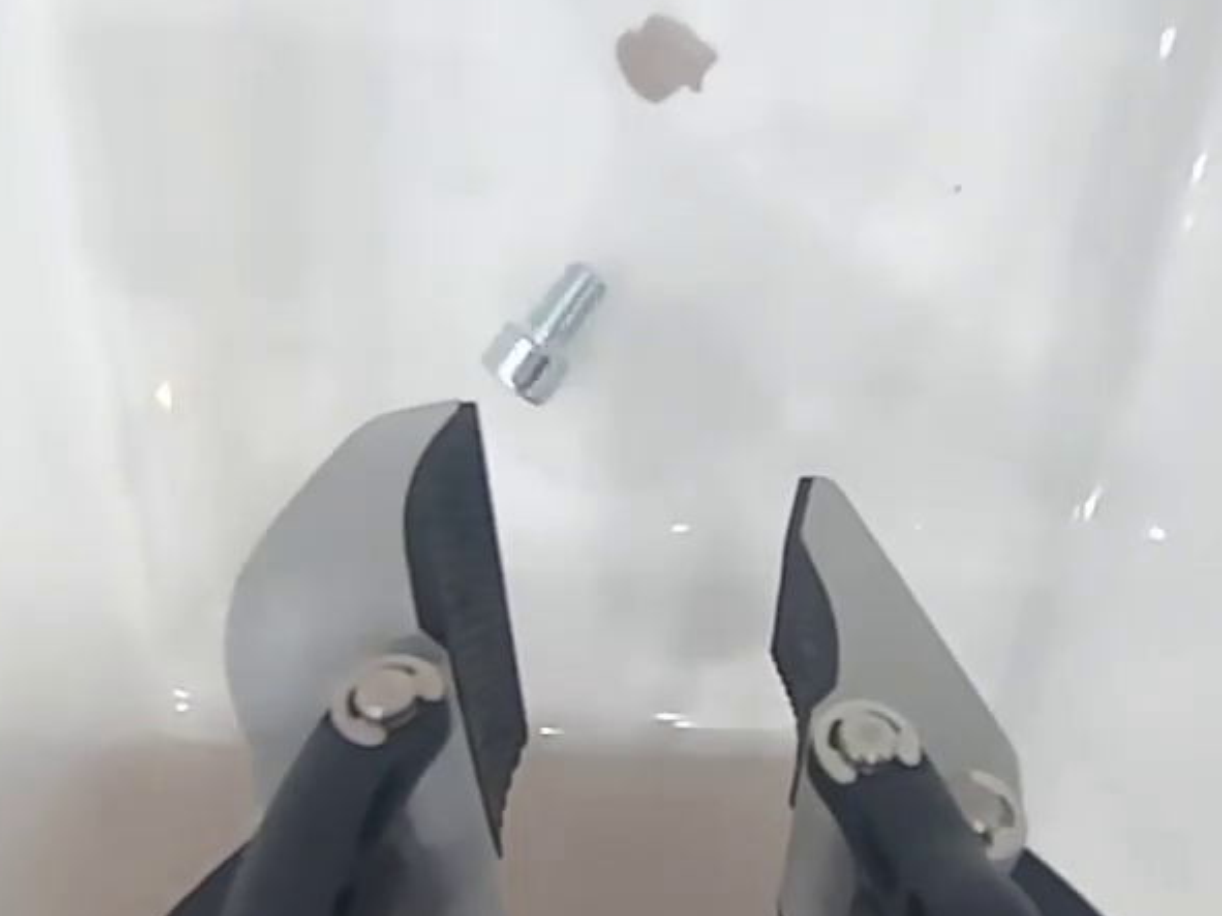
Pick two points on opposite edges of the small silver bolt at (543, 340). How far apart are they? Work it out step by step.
Actual span ~ 2.4 cm
Opposite edges: (507, 387), (597, 271)
Span in pixels = sqrt((597 - 507)**2 + (387 - 271)**2) = 147 px
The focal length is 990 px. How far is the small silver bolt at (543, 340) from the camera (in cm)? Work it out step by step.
Depth = focal length * actual span / span in pixels = 990 * 2.4 / 147 = 16.2 cm
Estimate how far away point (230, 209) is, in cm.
14.8
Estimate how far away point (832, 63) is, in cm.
14.5
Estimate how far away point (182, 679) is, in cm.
18.3
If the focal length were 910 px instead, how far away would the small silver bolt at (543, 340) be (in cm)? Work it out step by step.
Depth = focal length * actual span / span in pixels = 910 * 2.4 / 147 = 14.9 cm
